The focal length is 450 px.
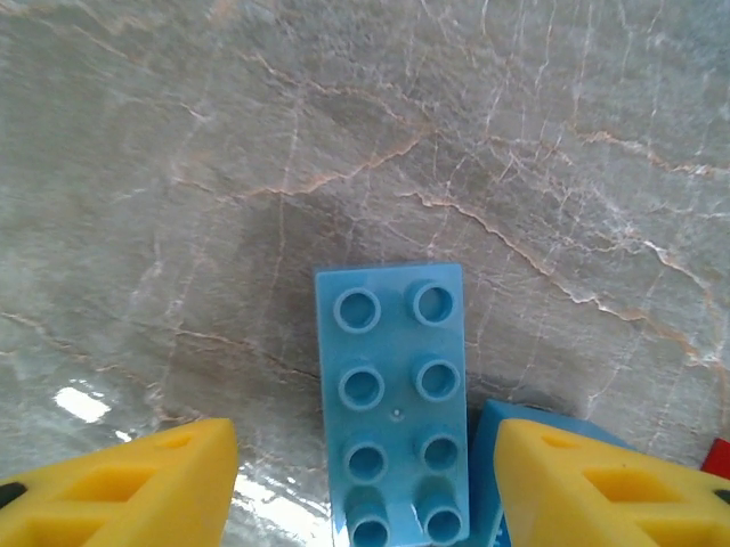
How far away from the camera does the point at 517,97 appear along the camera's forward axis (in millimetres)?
114

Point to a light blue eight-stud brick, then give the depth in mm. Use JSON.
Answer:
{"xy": [394, 399], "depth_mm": 95}

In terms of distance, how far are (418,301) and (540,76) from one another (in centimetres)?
7.0

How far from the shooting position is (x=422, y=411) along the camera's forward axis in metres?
0.097

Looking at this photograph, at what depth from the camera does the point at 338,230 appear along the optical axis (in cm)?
11.1

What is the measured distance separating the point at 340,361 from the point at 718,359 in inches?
4.46

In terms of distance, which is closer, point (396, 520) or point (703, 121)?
point (396, 520)

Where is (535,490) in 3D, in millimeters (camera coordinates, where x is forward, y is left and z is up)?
(74, -29, -36)

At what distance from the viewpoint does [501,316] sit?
0.119m

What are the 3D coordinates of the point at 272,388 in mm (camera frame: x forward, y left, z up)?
(112, 22, -28)

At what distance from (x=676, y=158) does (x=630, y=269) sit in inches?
1.29

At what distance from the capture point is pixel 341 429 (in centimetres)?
9.5

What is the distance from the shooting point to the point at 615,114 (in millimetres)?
118

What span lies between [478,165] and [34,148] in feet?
0.345

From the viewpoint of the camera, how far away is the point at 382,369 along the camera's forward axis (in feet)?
0.311

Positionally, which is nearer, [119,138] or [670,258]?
[119,138]

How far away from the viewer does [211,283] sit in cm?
10.8
